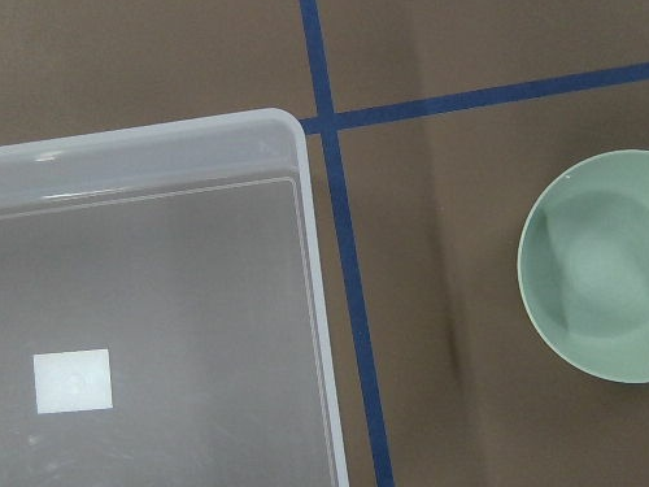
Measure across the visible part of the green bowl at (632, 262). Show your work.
Actual size ≈ 12.5 cm
Opposite edges: (634, 151), (634, 382)
Size in pixels = 382 - 151 = 231 px
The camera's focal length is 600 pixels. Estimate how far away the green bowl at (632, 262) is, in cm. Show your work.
Depth = focal length × actual size / size in pixels = 600 × 12.5 / 231 = 32.5 cm
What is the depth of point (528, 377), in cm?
35.2
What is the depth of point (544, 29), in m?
0.356
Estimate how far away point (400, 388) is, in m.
0.353
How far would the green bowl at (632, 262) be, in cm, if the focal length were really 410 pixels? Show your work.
Depth = focal length × actual size / size in pixels = 410 × 12.5 / 231 = 22.2 cm
